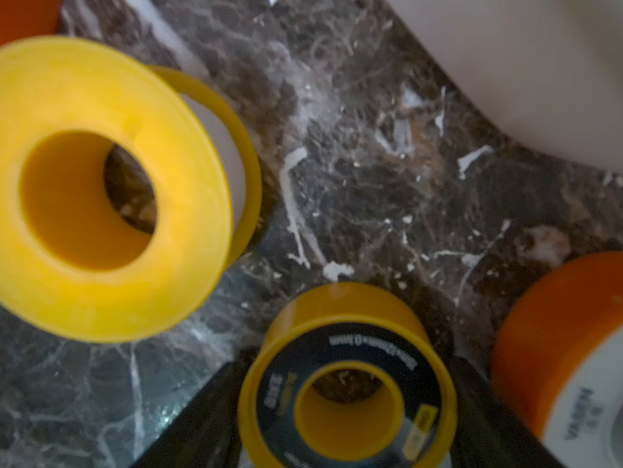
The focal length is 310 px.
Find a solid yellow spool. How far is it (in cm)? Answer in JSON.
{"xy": [81, 188], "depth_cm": 7.3}
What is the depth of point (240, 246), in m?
0.087
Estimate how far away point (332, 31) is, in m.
0.079
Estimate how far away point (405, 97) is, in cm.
8.2
